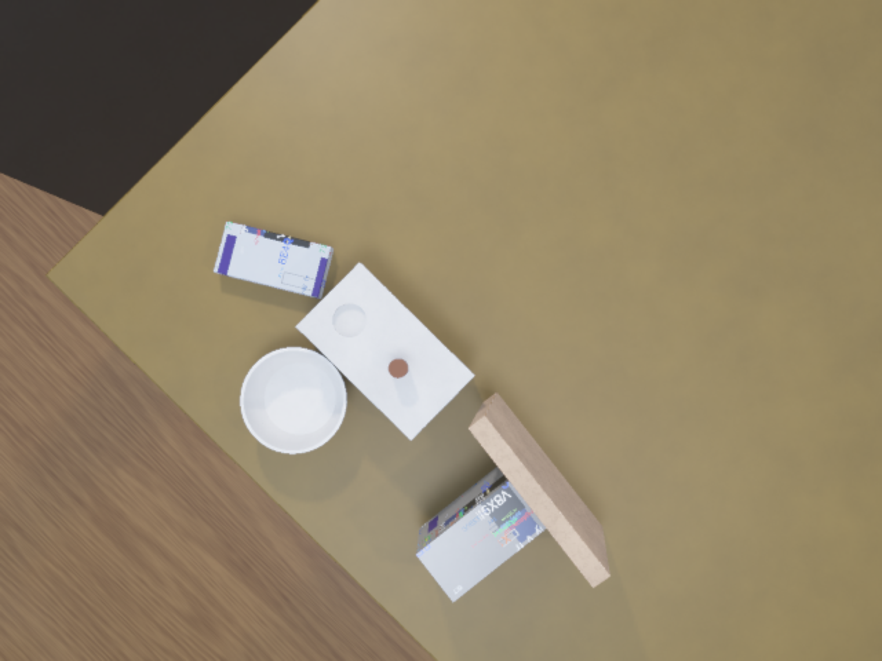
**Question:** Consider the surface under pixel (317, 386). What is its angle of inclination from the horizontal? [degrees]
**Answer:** 0°

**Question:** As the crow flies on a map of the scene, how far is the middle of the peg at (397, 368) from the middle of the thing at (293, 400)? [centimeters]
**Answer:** 10 cm

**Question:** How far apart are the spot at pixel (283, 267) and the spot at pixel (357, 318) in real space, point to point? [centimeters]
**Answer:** 10 cm

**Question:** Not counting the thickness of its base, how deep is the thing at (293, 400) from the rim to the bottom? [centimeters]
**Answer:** 3 cm

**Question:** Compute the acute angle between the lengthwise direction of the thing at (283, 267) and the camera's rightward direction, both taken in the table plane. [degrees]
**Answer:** 14°

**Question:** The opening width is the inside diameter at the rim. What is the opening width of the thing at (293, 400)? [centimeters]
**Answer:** 9 cm

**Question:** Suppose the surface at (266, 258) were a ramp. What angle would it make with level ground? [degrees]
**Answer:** 0°

